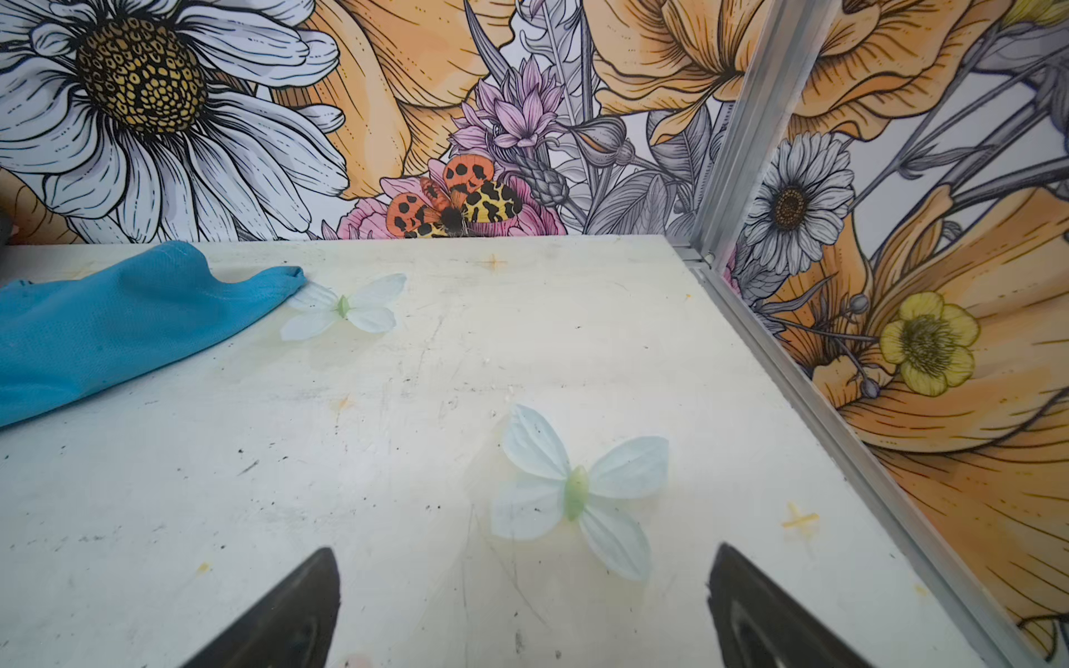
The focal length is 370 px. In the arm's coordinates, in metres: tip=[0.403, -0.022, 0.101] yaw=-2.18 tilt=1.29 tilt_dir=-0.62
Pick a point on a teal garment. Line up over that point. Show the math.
Teal garment: at (91, 332)
Where the gripper would land: (514, 655)
Offset right in the picture ≈ -0.257 m
Offset up in the picture ≈ 0.141 m
Picture right, in the arm's axes = (cos(yaw), sin(yaw)) = (cos(-2.18), sin(-2.18)) = (-0.572, -0.820)
Picture up, in the arm's axes = (-sin(yaw), cos(yaw)) = (0.820, -0.572)
Move = offset right × picture right + offset up × picture up = -0.257 × (-0.572, -0.820) + 0.141 × (0.820, -0.572) = (0.263, 0.130) m
Target = tip + move = (0.403, -0.022) + (0.263, 0.130) = (0.666, 0.108) m
Distance to move = √(0.263² + 0.130²) = 0.293 m
Lined up before the move (within 0.02 m)? 0.293 ≥ 0.02, so no
